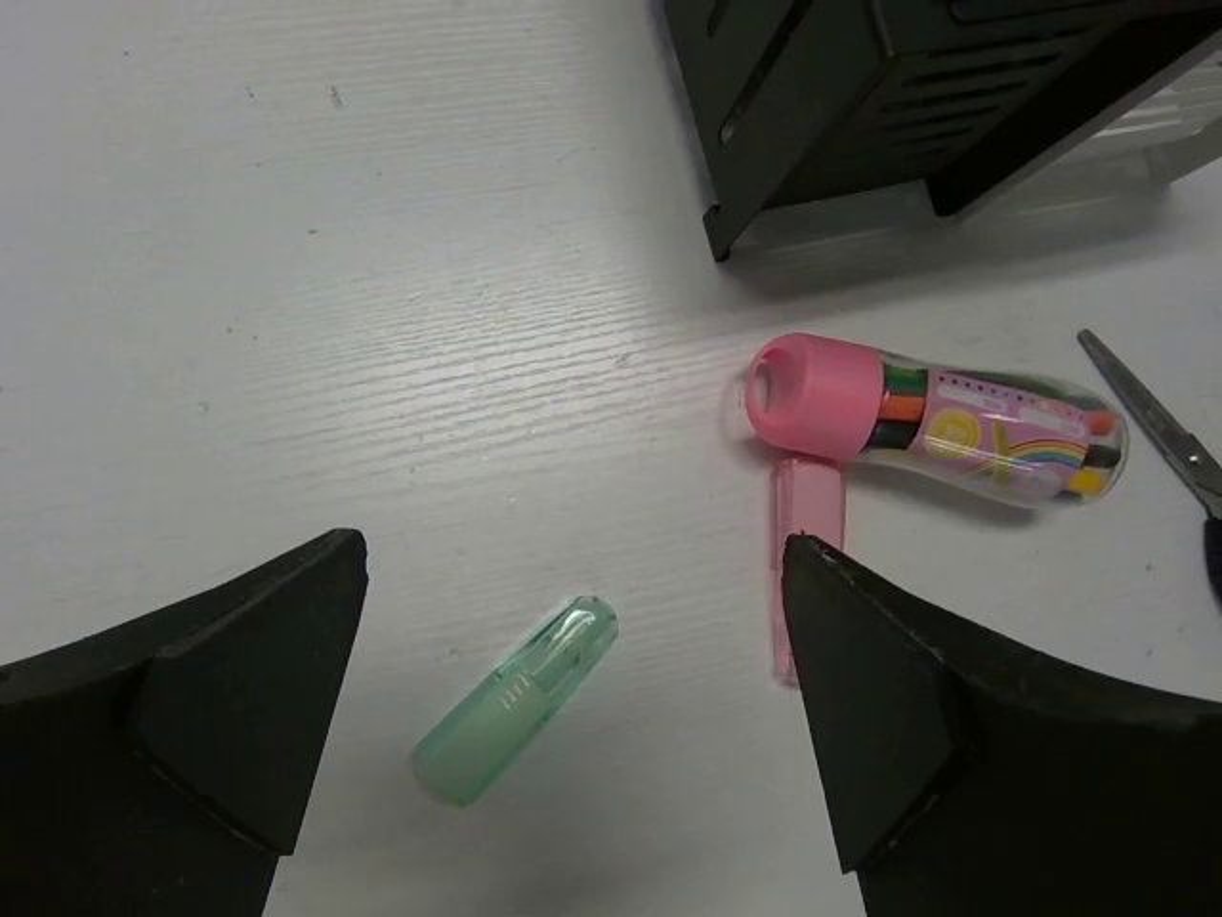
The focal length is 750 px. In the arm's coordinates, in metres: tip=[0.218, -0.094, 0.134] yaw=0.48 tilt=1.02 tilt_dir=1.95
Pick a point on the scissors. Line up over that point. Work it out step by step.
Scissors: at (1180, 449)
Spot straight below the gripper: (524, 556)
Offset right in the image ≈ 0.275 m
Offset up in the image ≈ 0.046 m
Image right, in the arm's axes = (cos(yaw), sin(yaw)) = (cos(0.48), sin(0.48)) = (0.887, 0.462)
Image up, in the arm's axes = (-sin(yaw), cos(yaw)) = (-0.462, 0.887)
Move = offset right * image right + offset up * image up = 0.275 * (0.887, 0.462) + 0.046 * (-0.462, 0.887) = (0.223, 0.168) m
Goal = tip + move = (0.218, -0.094) + (0.223, 0.168) = (0.441, 0.074) m
Length of the move = sqrt(0.223^2 + 0.168^2) = 0.279 m
Lined up to begin with (within 0.02 m)? 0.279 >= 0.02, so no
